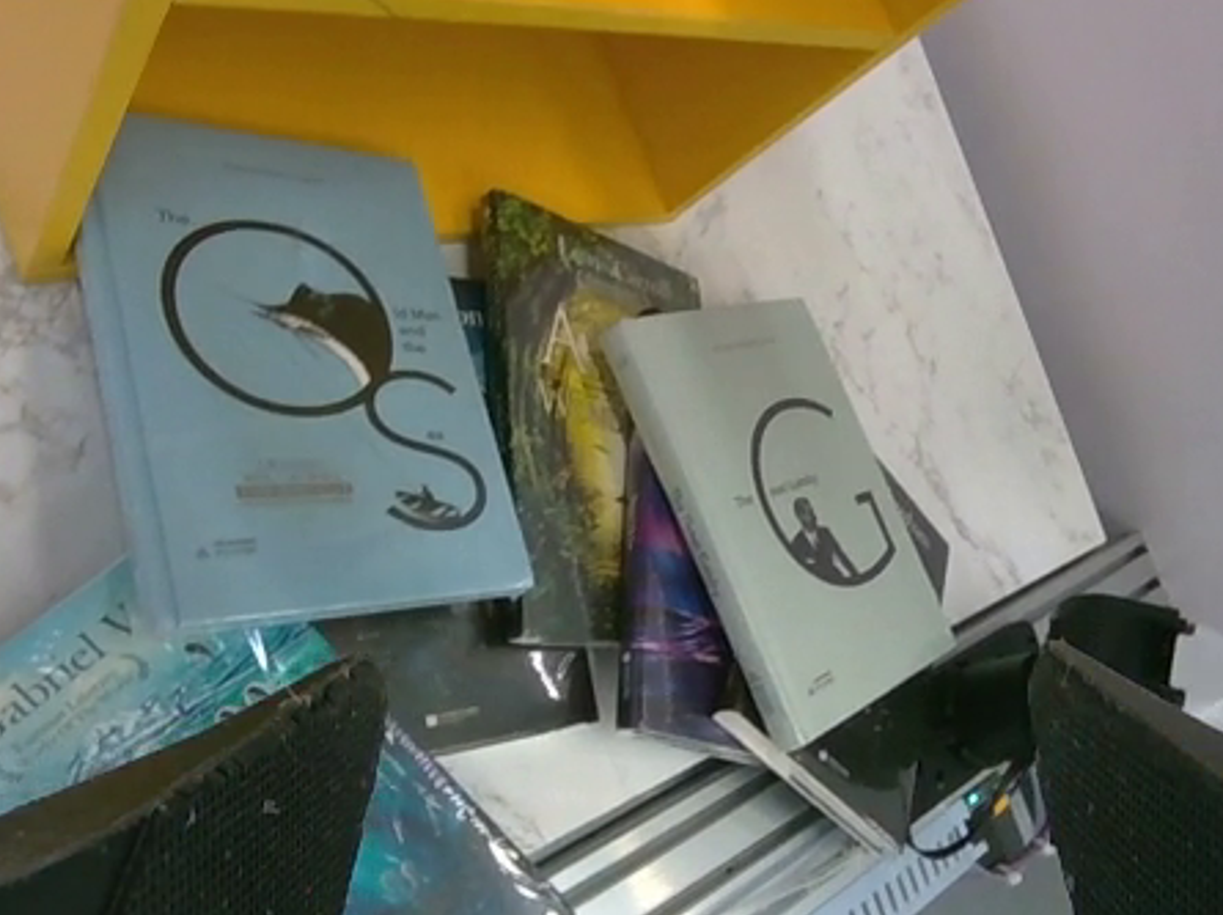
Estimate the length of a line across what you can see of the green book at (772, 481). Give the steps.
Real span ~ 21.1 cm
Opposite edges: (701, 315), (868, 701)
Apparent span = sqrt((868 - 701)**2 + (701 - 315)**2) = 421 px
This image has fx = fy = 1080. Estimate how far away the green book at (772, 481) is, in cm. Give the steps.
Distance from the camera = focal length * real span / apparent span = 1080 * 21.1 / 421 = 54.1 cm
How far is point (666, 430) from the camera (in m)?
0.503
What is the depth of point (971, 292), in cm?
83.2
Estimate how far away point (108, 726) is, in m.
0.357
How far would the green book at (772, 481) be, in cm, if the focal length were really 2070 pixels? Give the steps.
Distance from the camera = focal length * real span / apparent span = 2070 * 21.1 / 421 = 103.7 cm
